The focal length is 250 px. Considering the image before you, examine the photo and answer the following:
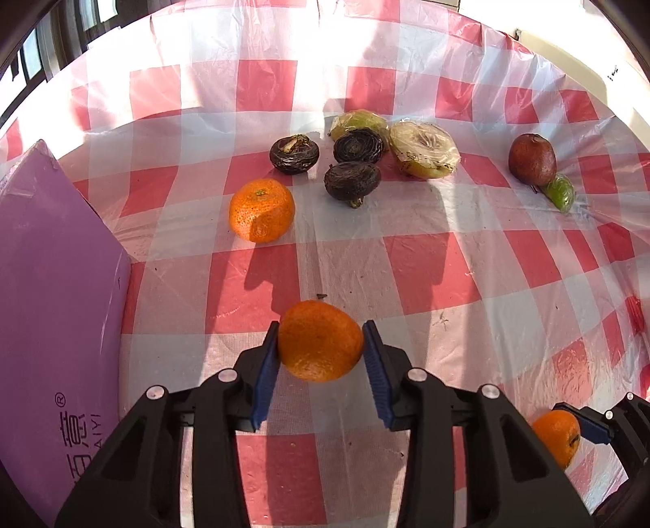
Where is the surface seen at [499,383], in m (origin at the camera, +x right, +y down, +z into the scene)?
(0.105, 0.069, 0.111)

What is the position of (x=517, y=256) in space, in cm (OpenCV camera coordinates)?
(15.6, -0.9, 15.8)

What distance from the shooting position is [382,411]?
72 mm

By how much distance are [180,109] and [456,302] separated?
284mm

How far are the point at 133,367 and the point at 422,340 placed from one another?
17.3 centimetres

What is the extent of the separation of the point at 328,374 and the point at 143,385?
0.368 feet

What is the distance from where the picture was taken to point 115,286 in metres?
0.120

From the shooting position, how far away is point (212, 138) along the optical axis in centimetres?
20.7

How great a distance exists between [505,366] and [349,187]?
0.153 m

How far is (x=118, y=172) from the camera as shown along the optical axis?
179 mm

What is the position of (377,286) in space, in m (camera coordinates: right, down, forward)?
(0.031, 0.011, 0.144)

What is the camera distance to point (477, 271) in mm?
150

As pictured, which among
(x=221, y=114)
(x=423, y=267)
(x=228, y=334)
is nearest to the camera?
(x=228, y=334)

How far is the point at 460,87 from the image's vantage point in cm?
20.4

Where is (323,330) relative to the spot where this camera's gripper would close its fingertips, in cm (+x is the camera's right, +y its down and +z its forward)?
(0.0, -1.0, -3.5)

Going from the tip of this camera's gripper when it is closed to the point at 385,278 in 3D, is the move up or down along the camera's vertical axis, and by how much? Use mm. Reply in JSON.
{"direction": "up", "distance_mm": 29}

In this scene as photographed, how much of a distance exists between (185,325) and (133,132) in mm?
209

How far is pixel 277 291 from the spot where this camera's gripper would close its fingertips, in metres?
0.035

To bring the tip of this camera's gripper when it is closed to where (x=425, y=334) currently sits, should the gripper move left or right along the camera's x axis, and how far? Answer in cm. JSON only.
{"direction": "right", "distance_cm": 5.7}

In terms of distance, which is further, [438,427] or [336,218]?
[336,218]

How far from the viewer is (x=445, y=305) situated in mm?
137

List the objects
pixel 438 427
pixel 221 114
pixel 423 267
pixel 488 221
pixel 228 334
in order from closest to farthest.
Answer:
pixel 438 427, pixel 228 334, pixel 423 267, pixel 488 221, pixel 221 114

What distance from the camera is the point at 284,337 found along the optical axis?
98 millimetres

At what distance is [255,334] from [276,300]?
0.022 metres

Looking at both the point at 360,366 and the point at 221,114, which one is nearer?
the point at 360,366

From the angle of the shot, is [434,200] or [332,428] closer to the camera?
[332,428]

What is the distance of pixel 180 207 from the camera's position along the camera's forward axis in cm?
17.7
